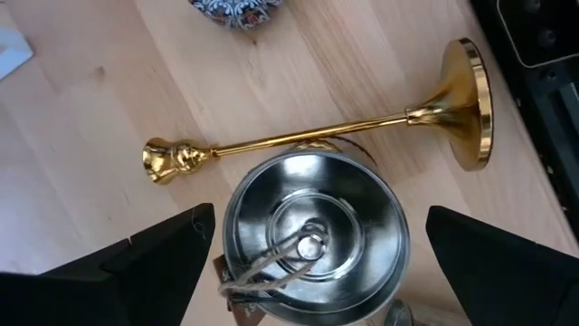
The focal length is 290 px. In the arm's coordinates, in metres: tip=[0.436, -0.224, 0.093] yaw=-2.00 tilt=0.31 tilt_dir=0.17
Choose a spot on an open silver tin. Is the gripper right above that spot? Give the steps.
Open silver tin: at (311, 240)
Going straight down, the gripper lands at: (321, 209)
Error right in the picture ≈ -0.004 m
Error up in the picture ≈ -0.013 m
Picture right, in the arm's axes = (cos(yaw), sin(yaw)) = (cos(-2.00), sin(-2.00)) = (-0.416, -0.909)
Picture up, in the arm's axes = (-sin(yaw), cos(yaw)) = (0.909, -0.416)
Move = error right * picture right + error up * picture up = -0.004 * (-0.416, -0.909) + (-0.013) * (0.909, -0.416) = (-0.010, 0.009) m
Goal = tip + move = (0.436, -0.224) + (-0.010, 0.009) = (0.426, -0.215) m
Length of the move = sqrt((-0.010)^2 + 0.009^2) = 0.013 m
Lined up (within 0.02 m)? 0.013 < 0.02, so yes
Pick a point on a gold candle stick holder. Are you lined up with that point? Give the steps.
Gold candle stick holder: at (308, 136)
Going straight down, the gripper lands at: (321, 209)
Error right in the picture ≈ -0.016 m
Error up in the picture ≈ 0.030 m
Picture right, in the arm's axes = (cos(yaw), sin(yaw)) = (cos(-2.00), sin(-2.00)) = (-0.416, -0.909)
Picture up, in the arm's axes = (-sin(yaw), cos(yaw)) = (0.909, -0.416)
Move = error right * picture right + error up * picture up = -0.016 * (-0.416, -0.909) + 0.030 * (0.909, -0.416) = (0.034, 0.002) m
Goal = tip + move = (0.436, -0.224) + (0.034, 0.002) = (0.470, -0.222) m
Length of the move = sqrt(0.034^2 + 0.002^2) = 0.034 m
Lined up (within 0.02 m)? 0.034 >= 0.02, so no
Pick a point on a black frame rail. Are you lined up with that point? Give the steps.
Black frame rail: at (535, 36)
Going straight down, the gripper lands at: (321, 209)
Error right in the picture ≈ 0.103 m
Error up in the picture ≈ 0.079 m
Picture right, in the arm's axes = (cos(yaw), sin(yaw)) = (cos(-2.00), sin(-2.00)) = (-0.416, -0.909)
Picture up, in the arm's axes = (-sin(yaw), cos(yaw)) = (0.909, -0.416)
Move = error right * picture right + error up * picture up = 0.103 * (-0.416, -0.909) + 0.079 * (0.909, -0.416) = (0.029, -0.126) m
Goal = tip + move = (0.436, -0.224) + (0.029, -0.126) = (0.465, -0.350) m
Length of the move = sqrt(0.029^2 + (-0.126)^2) = 0.129 m
Lined up (within 0.02 m)? 0.129 >= 0.02, so no
